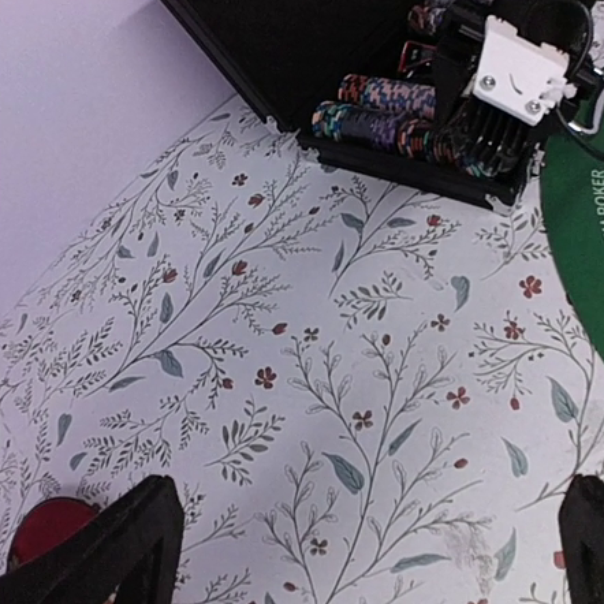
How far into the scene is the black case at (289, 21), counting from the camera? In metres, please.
0.390 m
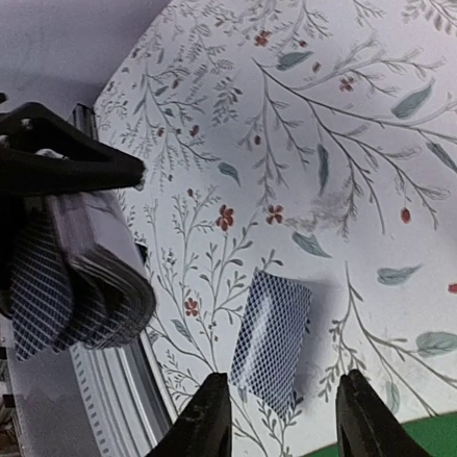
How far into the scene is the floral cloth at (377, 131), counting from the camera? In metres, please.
0.213 m
